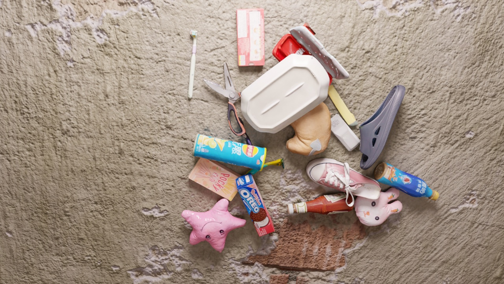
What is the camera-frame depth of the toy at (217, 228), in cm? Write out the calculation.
Opposite edges: (189, 238), (246, 221)
Actual span across the line of sight ≈ 18.9 cm
Apparent span = sqrt((246 - 189)^2 + (238 - 221)^2) = 59 px
Focal length ≈ 360 px
Distance from the camera = focal length * actual span / apparent span = 360 * 18.9 / 59 = 115.3 cm
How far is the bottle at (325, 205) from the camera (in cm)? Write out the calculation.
Opposite edges: (289, 213), (353, 206)
Actual span across the line of sight ≈ 20.8 cm
Apparent span = sqrt((353 - 289)^2 + (213 - 206)^2) = 64 px
Distance from the camera = focal length * actual span / apparent span = 360 * 20.8 / 64 = 117.0 cm
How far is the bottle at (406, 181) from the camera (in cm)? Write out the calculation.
Opposite edges: (375, 168), (438, 198)
Actual span across the line of sight ≈ 22.1 cm
Apparent span = sqrt((438 - 375)^2 + (198 - 168)^2) = 70 px
Distance from the camera = focal length * actual span / apparent span = 360 * 22.1 / 70 = 113.7 cm
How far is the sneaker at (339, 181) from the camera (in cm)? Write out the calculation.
Opposite edges: (313, 159), (376, 199)
Actual span across the line of sight ≈ 22.8 cm
Apparent span = sqrt((376 - 313)^2 + (199 - 159)^2) = 75 px
Distance from the camera = focal length * actual span / apparent span = 360 * 22.8 / 75 = 109.4 cm
